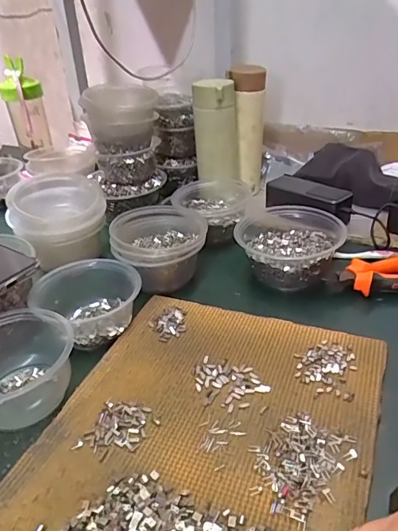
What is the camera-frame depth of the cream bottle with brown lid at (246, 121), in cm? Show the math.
Edges: (253, 64), (253, 192)
True size across the view ≈ 21.4 cm
Apparent size = 192 - 64 = 128 px
Focal length ≈ 440 px
Depth = focal length * true size / apparent size = 440 * 21.4 / 128 = 73.6 cm
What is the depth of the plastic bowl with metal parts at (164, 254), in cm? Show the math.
Edges: (109, 241), (205, 241)
True size across the view ≈ 12.2 cm
Apparent size = 205 - 109 = 96 px
Depth = focal length * true size / apparent size = 440 * 12.2 / 96 = 55.9 cm
